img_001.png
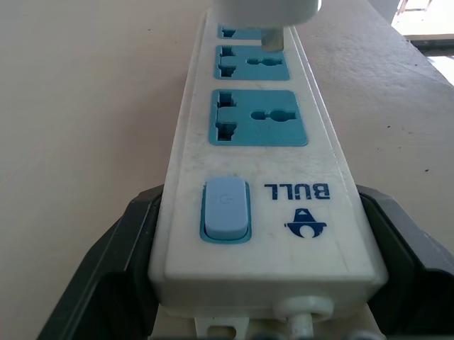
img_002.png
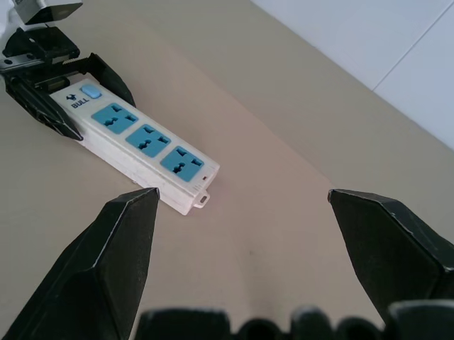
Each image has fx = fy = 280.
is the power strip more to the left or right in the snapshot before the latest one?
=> right
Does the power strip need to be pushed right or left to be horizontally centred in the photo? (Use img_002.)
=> right
